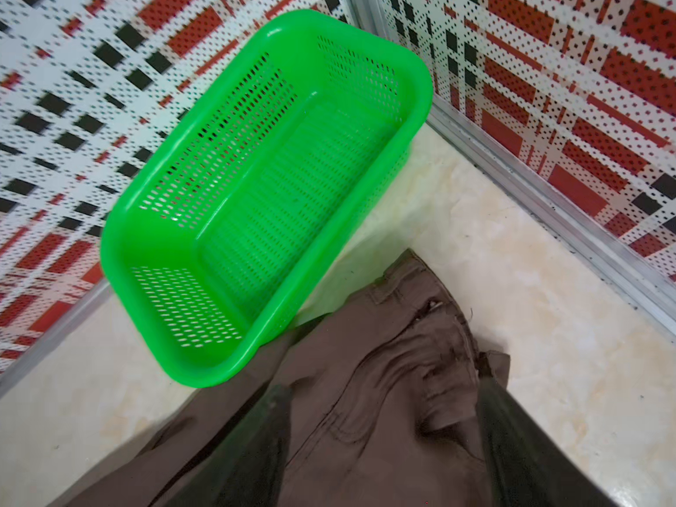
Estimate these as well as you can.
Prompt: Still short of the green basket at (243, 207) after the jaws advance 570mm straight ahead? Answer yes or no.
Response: No

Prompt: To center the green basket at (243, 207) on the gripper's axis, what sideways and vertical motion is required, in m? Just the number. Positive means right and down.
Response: [-0.203, 0.062]

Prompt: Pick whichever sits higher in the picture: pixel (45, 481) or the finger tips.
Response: The finger tips

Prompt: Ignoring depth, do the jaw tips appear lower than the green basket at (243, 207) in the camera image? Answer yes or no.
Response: Yes

